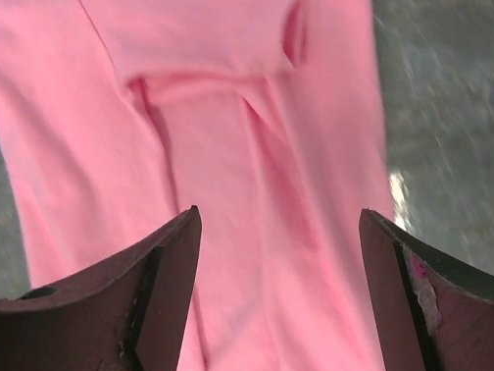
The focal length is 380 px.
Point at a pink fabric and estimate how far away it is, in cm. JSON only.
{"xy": [165, 71], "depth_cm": 21.7}
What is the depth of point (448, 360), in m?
0.072
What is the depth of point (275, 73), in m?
0.212
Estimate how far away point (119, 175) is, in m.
0.229
